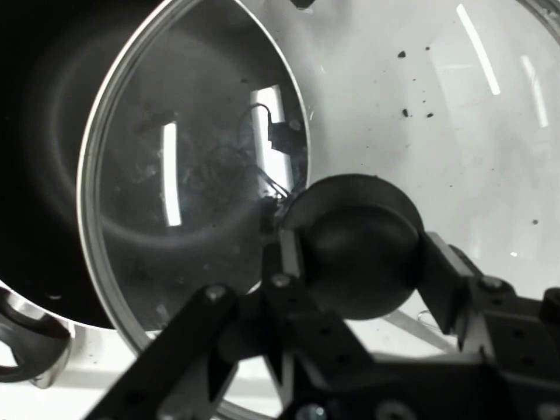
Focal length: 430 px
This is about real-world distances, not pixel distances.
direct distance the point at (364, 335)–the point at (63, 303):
10.4 inches.
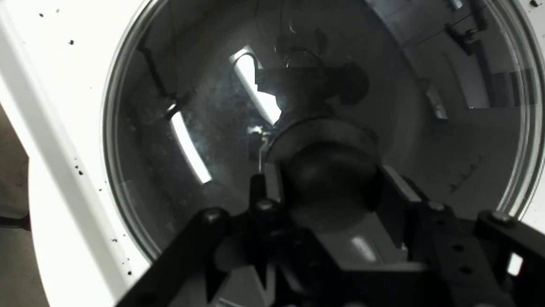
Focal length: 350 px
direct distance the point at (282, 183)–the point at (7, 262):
61.0 inches.
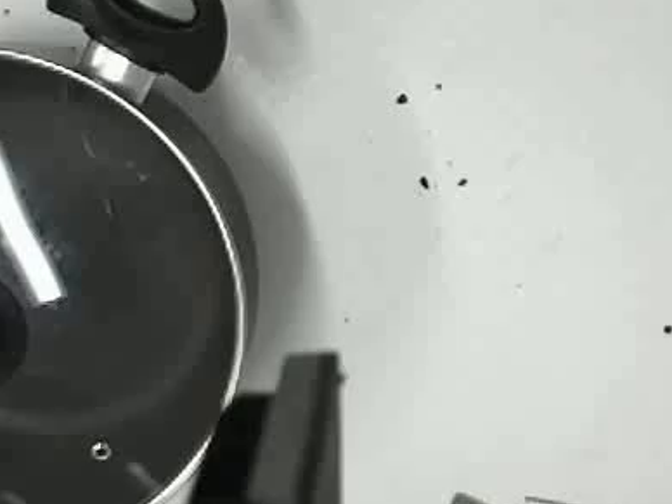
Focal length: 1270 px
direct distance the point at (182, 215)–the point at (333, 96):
3.9 inches.
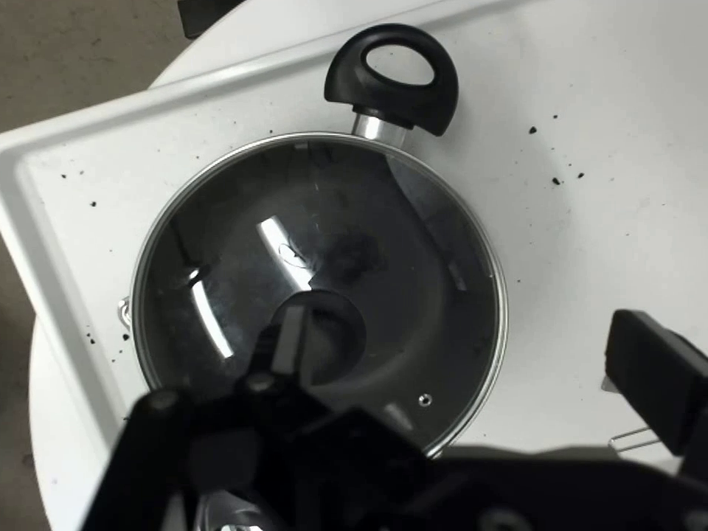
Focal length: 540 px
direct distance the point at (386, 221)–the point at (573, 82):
7.1 inches.
